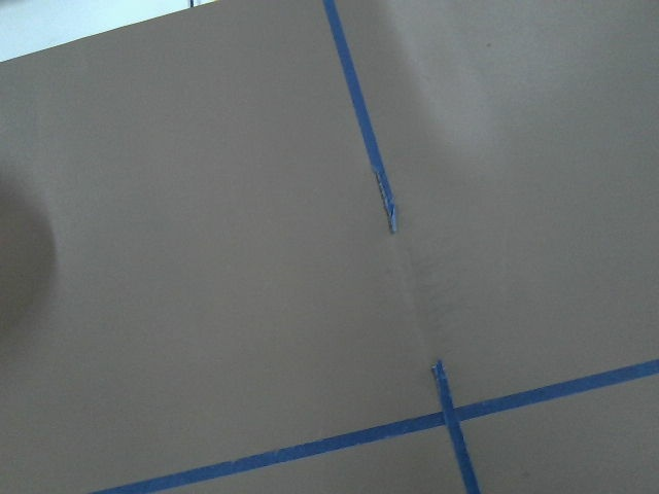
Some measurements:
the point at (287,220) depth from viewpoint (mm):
390
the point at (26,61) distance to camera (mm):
445
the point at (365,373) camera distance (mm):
362
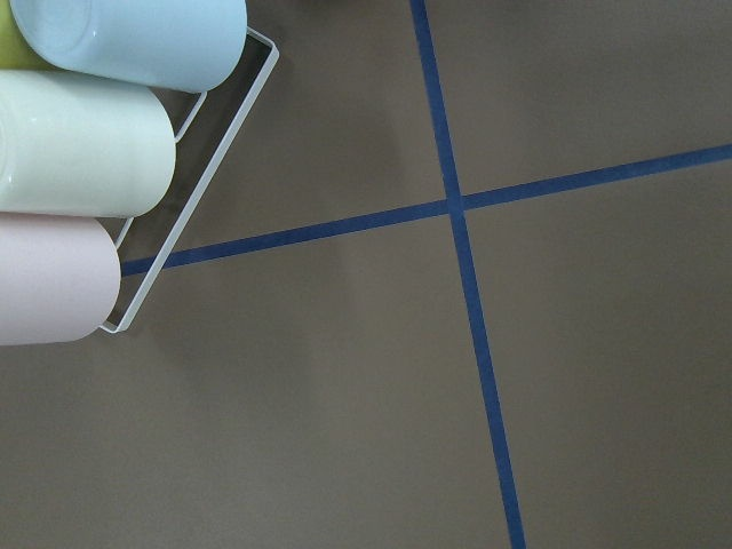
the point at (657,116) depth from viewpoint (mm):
350
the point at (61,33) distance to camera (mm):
218
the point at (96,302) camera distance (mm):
274
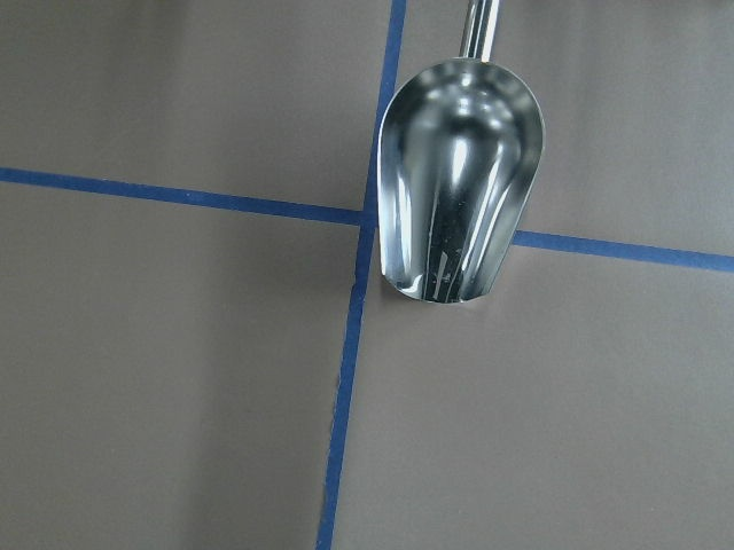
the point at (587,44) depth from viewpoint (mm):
354
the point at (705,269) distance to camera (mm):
341
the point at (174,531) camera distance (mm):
357
